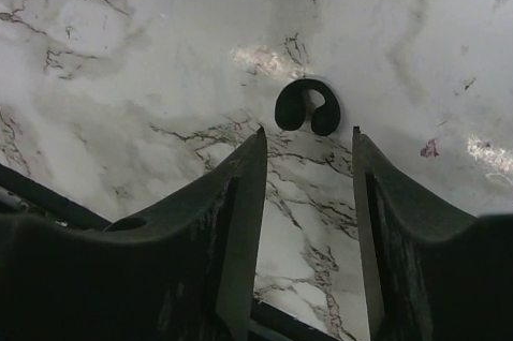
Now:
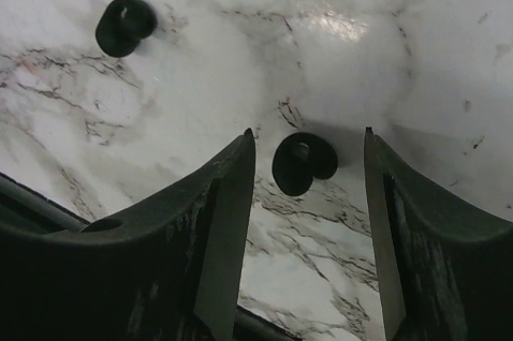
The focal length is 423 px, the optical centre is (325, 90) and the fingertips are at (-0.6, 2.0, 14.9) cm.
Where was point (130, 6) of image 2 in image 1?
out of view
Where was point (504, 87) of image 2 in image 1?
[498, 34]
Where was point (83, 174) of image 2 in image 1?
[26, 113]
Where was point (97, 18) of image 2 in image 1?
out of view
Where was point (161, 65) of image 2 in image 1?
out of view
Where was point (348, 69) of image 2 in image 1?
[362, 8]
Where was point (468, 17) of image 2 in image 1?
out of view
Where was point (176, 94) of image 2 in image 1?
[172, 24]
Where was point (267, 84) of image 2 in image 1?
[277, 19]
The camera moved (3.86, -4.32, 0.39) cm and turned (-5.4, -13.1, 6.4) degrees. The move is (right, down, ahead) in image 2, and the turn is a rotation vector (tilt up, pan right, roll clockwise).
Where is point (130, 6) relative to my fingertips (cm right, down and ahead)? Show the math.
Same point in image 1: out of view, so can't triangulate
Depth by eye ≈ 17.2 cm
Right of the camera = (x − centre x) × depth ÷ focal length = (130 − 325) × 17.2 ÷ 423 = -7.9 cm
Down from the camera = (y − centre y) × depth ÷ focal length = (6 − 90) × 17.2 ÷ 423 = -3.4 cm
Offset = (right, down, depth) − fingertips = (-7.9, -3.4, 17.2) − (-0.6, 2.0, 14.9) = (-7.3, -5.4, 2.3) cm
Would the fingertips close on that exact spot? no
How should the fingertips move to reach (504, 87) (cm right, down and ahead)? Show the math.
Same point in image 1: (498, 34)
Lens distortion: small
With the camera's turn undone = (498, 34) rotated by (5.4, 13.1, -6.4) degrees = (619, -46)
Shift in y = -46 − 87 = -133 px
Pixels from centre = -46 − 90 = -136 px
Depth = (focal length × move down − pixels from centre × move ahead) ÷ shift = (423 × (-4.32) − (-136) × 0.39) ÷ (-133) = (-1827.36 − (-53.04)) ÷ (-133) = -1774.32 ÷ (-133) = 13.3 cm
Right of the camera = (x − centre x) × depth ÷ focal length = (504 − 325) × 13.3 ÷ 423 = 5.6 cm
Down from the camera = (y − centre y) × depth ÷ focal length = (87 − 90) × 13.3 ÷ 423 = -0.1 cm
Offset = (right, down, depth) − fingertips = (5.6, -0.1, 13.3) − (-0.6, 2.0, 14.9) = (6.2, -2.1, -1.6) cm
Would the fingertips close on that exact spot? no
